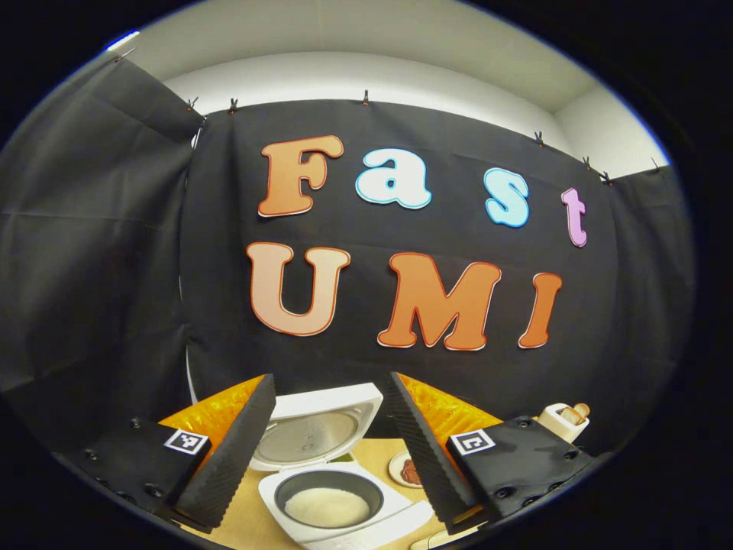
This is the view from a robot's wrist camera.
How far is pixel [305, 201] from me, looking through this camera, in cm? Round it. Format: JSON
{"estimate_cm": 72}

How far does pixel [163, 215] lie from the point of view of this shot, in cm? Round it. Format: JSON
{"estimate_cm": 61}

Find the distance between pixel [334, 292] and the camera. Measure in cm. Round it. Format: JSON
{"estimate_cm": 71}

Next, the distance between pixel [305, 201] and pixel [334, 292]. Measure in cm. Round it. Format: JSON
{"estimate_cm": 34}

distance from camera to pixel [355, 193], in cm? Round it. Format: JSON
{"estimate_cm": 72}

